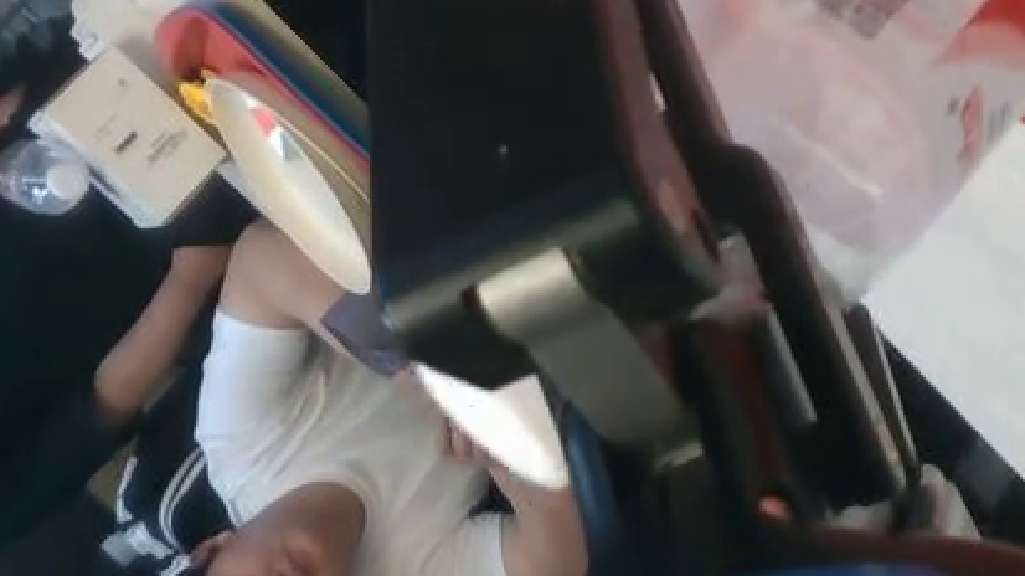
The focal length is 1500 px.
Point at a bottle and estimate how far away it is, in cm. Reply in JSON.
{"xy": [35, 172], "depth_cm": 141.2}
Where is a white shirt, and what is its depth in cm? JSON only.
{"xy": [294, 418], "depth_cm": 194.3}
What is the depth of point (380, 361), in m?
1.389
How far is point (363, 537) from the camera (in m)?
1.984
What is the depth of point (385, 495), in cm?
197.9
